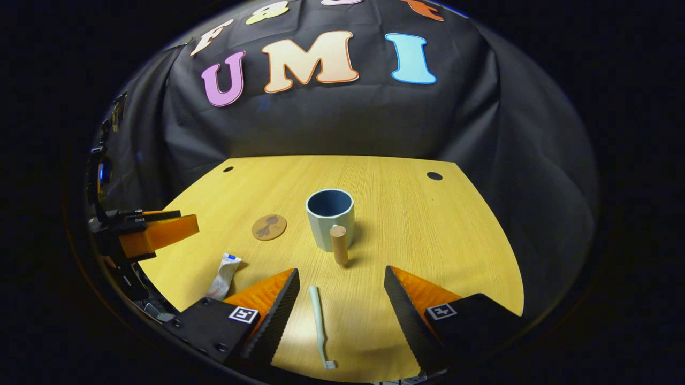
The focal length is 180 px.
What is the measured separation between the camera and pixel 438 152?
0.605m

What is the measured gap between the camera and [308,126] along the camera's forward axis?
62.7 centimetres

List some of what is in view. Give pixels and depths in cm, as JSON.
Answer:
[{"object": "cup", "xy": [329, 218], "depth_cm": 23.6}, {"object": "toothpaste", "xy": [223, 276], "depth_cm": 20.8}, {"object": "coaster", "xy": [269, 227], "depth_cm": 34.2}, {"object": "pale toothbrush", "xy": [320, 326], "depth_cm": 16.6}]

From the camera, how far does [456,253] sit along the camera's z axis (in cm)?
25.2

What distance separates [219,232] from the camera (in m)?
0.328

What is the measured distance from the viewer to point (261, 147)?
2.307 ft

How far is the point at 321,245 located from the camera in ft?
0.933

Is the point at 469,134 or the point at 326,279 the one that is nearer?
the point at 326,279

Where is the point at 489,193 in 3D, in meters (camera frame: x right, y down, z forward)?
(0.693, -0.020, 0.597)

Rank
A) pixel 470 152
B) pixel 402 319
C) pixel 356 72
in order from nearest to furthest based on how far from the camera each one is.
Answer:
pixel 402 319 < pixel 356 72 < pixel 470 152

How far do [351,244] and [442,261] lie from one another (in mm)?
170

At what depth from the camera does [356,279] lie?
0.777 feet

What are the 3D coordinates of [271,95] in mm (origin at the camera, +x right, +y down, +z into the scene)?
(-301, -477, 549)

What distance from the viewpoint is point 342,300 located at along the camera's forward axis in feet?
0.680

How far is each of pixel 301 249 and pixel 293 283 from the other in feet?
0.599

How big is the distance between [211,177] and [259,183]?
33.6 centimetres

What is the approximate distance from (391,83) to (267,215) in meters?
0.642

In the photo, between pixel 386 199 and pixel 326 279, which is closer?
pixel 326 279
